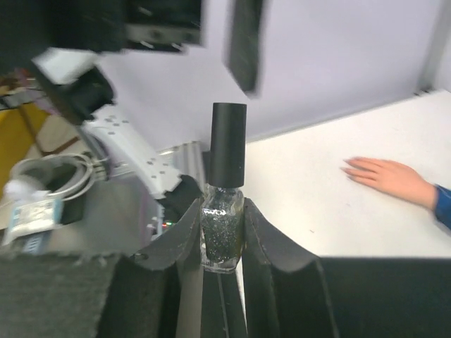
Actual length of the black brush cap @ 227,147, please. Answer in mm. My estimate is 35 mm.
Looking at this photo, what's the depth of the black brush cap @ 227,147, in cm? It's about 11.3 cm away.
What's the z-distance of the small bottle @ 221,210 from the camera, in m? Close to 0.106 m.
